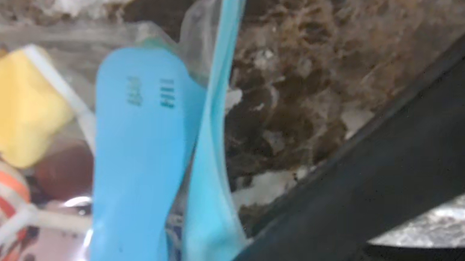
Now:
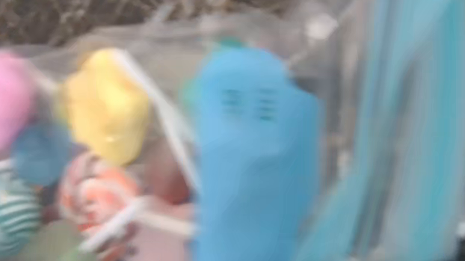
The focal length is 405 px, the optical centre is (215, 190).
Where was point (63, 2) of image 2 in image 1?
out of view
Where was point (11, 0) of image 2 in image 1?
out of view
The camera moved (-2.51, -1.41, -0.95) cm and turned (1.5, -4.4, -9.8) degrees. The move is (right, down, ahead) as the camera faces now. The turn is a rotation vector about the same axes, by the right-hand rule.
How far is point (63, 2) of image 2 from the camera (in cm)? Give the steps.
Match in image 1: out of view, so can't triangulate
Depth ≈ 11.4 cm
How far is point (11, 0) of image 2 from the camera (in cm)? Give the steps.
Match in image 1: out of view, so can't triangulate
Depth ≈ 11.3 cm
